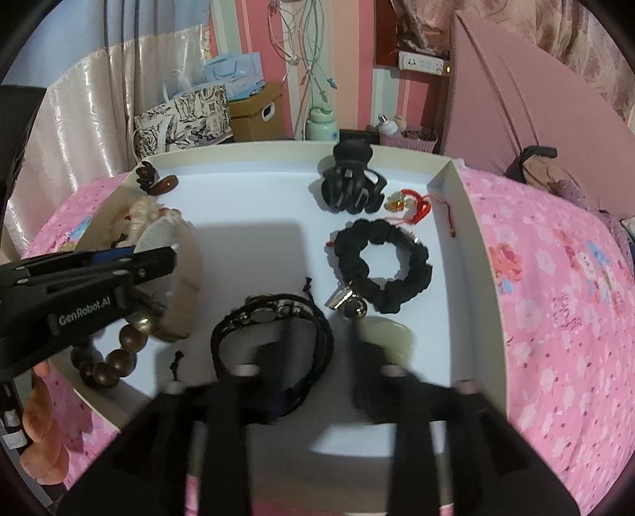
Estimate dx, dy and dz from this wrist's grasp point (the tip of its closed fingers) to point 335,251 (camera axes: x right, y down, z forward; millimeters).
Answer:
(10, -42, 26)

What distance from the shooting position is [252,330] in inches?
5.43

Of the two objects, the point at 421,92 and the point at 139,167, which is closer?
the point at 139,167

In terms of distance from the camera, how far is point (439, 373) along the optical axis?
0.116 meters

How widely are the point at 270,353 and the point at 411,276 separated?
0.310 feet

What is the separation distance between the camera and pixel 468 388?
66 mm

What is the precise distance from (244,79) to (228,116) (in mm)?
198

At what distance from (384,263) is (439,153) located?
28.83 inches

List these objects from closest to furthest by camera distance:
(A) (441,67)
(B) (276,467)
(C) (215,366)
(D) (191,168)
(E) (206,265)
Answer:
(B) (276,467), (C) (215,366), (E) (206,265), (D) (191,168), (A) (441,67)

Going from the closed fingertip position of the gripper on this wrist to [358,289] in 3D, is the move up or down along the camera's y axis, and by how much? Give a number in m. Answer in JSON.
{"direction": "up", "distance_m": 0.020}

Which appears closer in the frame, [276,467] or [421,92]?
[276,467]

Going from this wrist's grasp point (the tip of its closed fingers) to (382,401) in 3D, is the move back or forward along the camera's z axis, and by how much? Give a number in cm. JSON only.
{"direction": "back", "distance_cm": 5.4}

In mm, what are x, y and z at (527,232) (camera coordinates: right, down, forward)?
(192, -26, 163)

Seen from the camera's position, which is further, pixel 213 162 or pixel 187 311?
pixel 213 162

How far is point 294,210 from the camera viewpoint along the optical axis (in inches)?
7.58

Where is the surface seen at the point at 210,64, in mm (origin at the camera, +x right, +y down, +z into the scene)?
(-362, -656, 564)

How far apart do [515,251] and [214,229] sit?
25.2 cm

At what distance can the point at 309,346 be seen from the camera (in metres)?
0.131

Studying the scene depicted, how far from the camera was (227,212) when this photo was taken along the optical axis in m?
0.196

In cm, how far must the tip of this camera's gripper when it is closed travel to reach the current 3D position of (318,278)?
3.7

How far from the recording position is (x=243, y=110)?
1.759ft

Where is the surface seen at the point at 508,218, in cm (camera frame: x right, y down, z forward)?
(17.8, -4.0, 17.6)

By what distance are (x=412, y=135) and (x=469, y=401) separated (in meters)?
0.871

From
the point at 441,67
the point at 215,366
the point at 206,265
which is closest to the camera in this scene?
the point at 215,366

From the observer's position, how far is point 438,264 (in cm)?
15.8

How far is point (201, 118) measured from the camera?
16.79 inches
